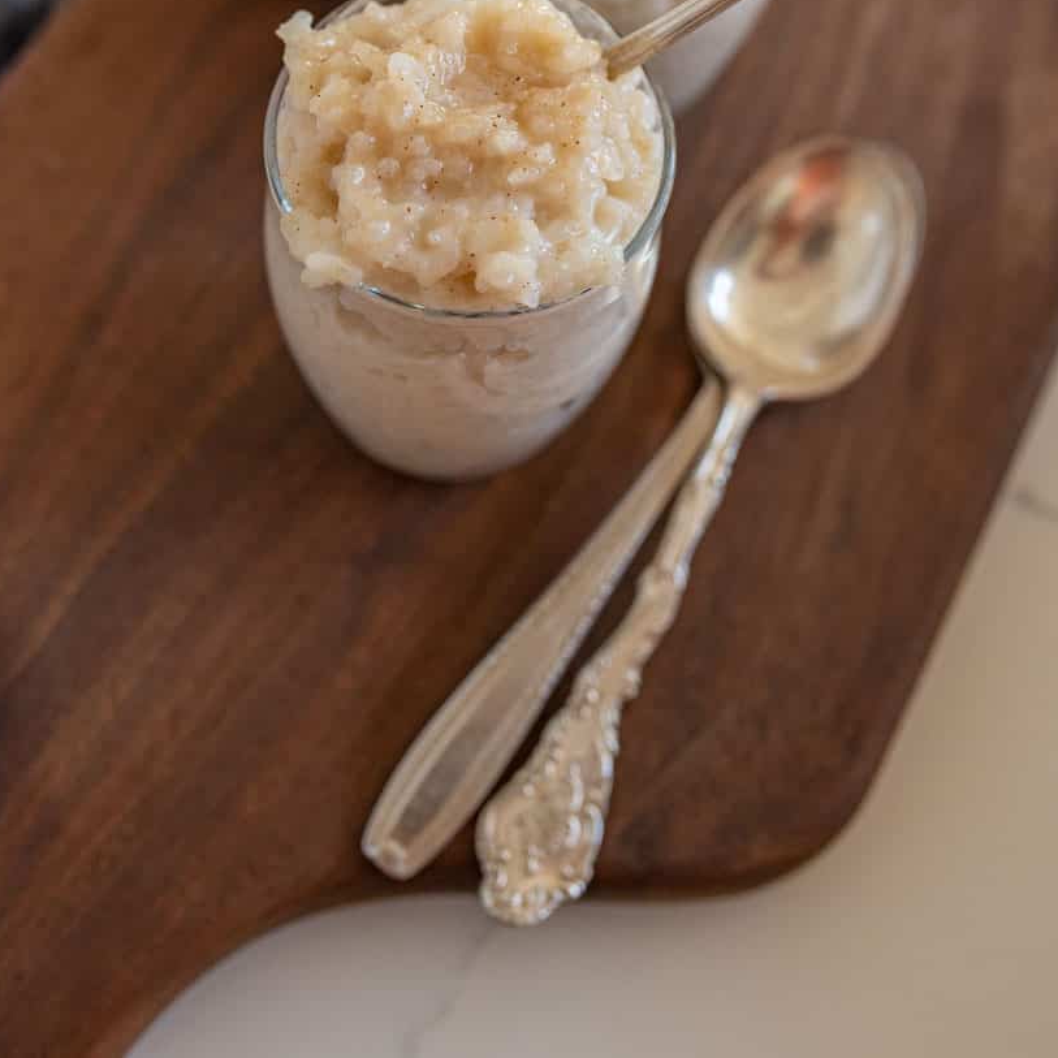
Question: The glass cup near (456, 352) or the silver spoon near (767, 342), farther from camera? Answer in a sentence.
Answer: The silver spoon is more distant.

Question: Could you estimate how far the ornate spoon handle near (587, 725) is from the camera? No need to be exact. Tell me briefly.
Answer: Somewhere near 47 cm.

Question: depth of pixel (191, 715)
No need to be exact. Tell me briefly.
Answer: 48 cm.

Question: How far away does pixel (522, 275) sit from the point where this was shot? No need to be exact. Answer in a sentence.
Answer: I'd estimate 43 cm.

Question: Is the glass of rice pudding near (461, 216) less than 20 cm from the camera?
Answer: No.

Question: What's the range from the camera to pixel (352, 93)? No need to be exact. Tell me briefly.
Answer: Close to 44 cm.

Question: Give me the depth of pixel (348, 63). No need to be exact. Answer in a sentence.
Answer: Pixel (348, 63) sits about 44 cm away.

